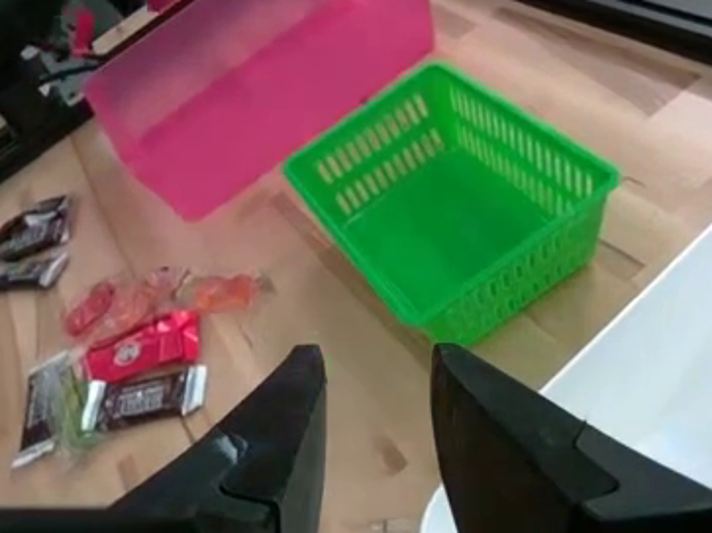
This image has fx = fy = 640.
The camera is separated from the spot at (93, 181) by 56 cm.
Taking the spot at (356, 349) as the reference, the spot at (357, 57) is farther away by 12 cm.
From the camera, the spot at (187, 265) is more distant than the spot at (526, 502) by 37 cm.
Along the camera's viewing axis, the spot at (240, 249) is 43 cm out.
